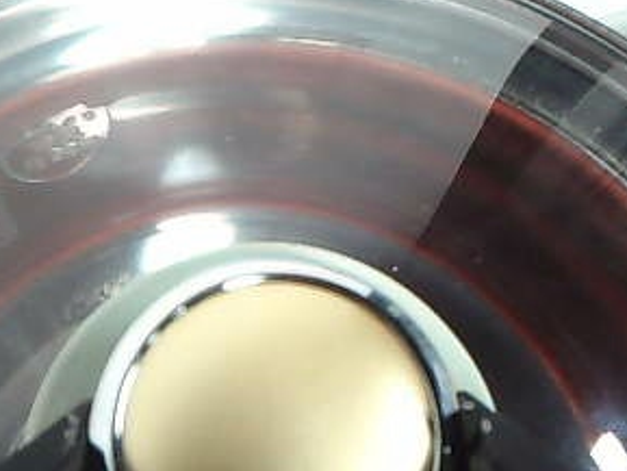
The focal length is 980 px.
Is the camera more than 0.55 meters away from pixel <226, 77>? no
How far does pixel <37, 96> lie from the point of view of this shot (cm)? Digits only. 21.3
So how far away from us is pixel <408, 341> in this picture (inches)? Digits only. 4.6
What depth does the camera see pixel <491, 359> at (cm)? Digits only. 24.0
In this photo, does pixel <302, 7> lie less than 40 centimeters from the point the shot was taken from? yes
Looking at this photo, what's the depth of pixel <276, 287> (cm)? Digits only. 11.8
